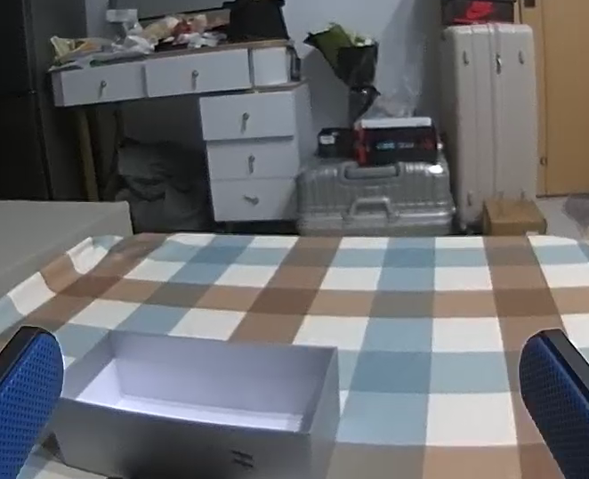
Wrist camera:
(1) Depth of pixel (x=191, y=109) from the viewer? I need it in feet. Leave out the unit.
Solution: 7.5
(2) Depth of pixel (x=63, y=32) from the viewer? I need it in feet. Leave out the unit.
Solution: 6.9
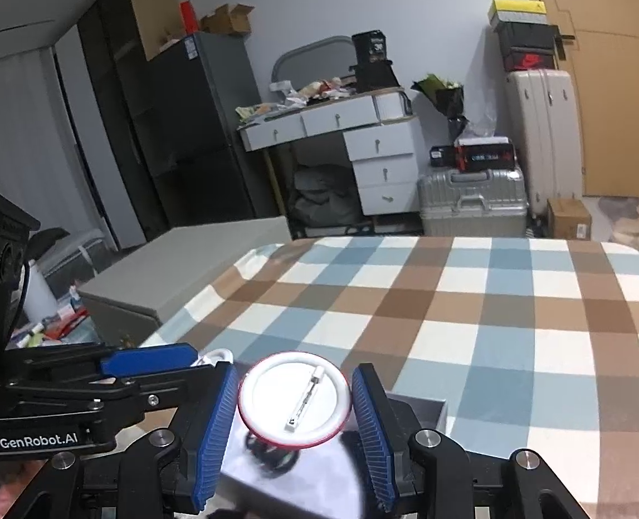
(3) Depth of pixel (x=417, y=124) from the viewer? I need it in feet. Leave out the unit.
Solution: 5.7
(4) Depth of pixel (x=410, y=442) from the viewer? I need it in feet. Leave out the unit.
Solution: 0.2
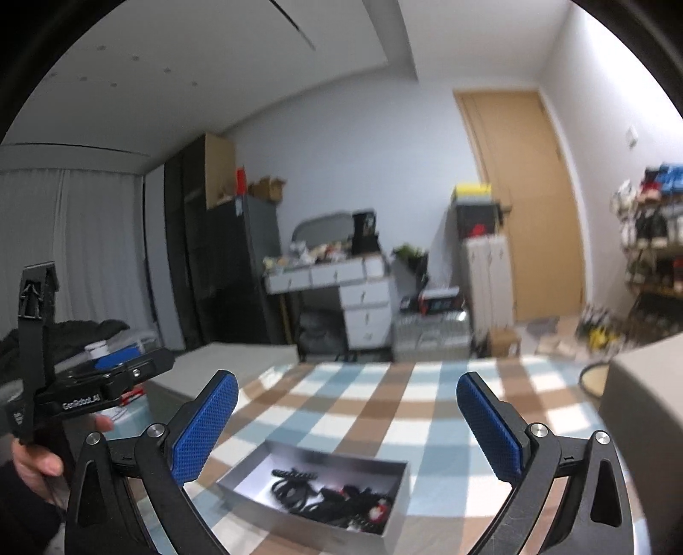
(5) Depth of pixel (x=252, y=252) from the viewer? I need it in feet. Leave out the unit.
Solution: 6.6
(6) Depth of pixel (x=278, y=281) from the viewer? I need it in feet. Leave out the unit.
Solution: 6.5
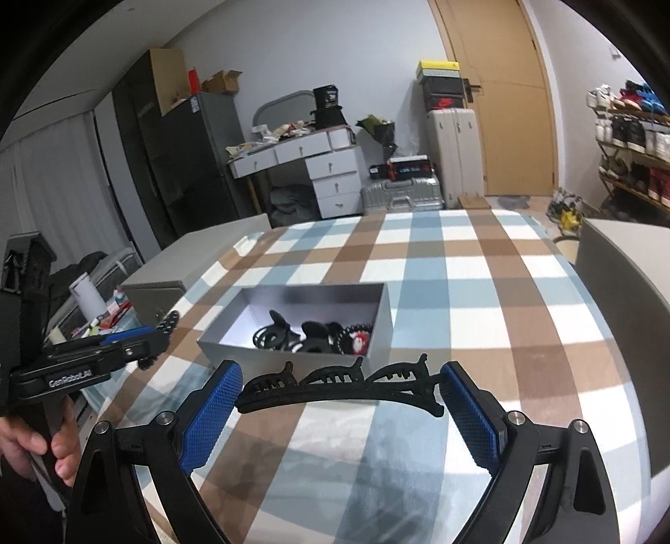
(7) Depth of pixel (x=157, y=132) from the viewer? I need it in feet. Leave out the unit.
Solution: 5.3
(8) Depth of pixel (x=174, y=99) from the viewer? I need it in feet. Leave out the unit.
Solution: 5.0
